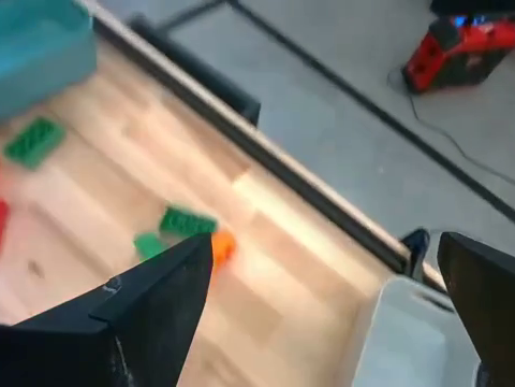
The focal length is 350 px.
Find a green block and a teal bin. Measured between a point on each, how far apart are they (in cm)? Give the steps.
Green block: pixel (39, 139), depth ≈ 42.8 cm
Teal bin: pixel (27, 38), depth ≈ 50.9 cm
Difference across the image ≈ 17.9 cm
Depth difference = 50.9 - 42.8 = 8.1 cm
Total distance = sqrt(difference across the image^2 + depth difference^2) = sqrt(17.9^2 + 8.1^2) = 19.6 cm
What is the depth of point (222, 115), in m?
0.516
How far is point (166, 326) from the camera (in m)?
0.076
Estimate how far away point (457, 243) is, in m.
0.097
